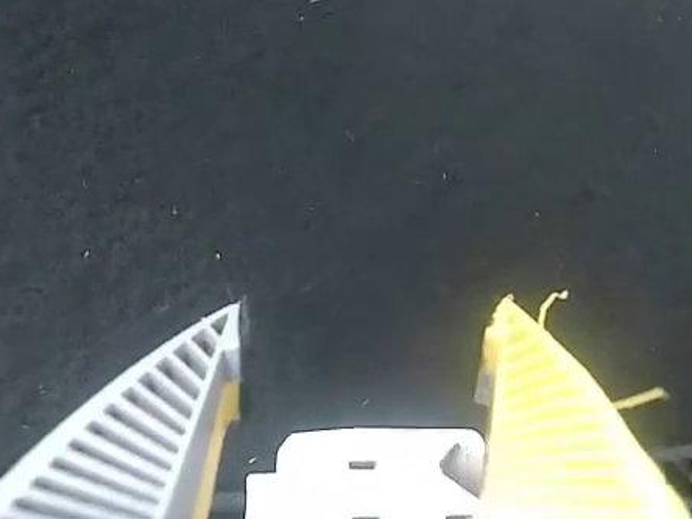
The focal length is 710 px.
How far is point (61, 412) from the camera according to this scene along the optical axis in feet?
0.572

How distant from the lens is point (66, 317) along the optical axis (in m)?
0.185

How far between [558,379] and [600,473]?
1.9cm

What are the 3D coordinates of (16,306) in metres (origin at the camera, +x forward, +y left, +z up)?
(0.183, 0.086, -0.012)

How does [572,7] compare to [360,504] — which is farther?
[572,7]

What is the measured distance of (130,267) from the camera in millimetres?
195

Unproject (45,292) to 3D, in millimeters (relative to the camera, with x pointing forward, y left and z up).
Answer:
(186, 79, -9)

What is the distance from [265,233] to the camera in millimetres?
209

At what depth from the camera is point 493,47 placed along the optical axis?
0.280 m

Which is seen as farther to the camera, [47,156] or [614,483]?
[47,156]

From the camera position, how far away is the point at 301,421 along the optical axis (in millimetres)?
188

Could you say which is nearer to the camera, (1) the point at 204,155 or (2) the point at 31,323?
(2) the point at 31,323

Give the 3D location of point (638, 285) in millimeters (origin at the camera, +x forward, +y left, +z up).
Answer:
(237, -96, -9)

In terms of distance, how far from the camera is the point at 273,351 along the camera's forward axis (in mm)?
194

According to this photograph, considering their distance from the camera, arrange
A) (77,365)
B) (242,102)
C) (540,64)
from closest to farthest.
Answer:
(77,365) → (242,102) → (540,64)

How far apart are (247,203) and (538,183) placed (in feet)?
0.345

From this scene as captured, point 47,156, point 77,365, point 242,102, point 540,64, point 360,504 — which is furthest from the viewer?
point 540,64

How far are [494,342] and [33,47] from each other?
181 mm

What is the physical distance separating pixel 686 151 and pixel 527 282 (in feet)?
0.318

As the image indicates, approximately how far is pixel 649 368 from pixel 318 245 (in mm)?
108

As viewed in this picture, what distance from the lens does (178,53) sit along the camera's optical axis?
0.766ft

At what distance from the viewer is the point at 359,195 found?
23.1cm

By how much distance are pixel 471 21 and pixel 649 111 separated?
78 mm
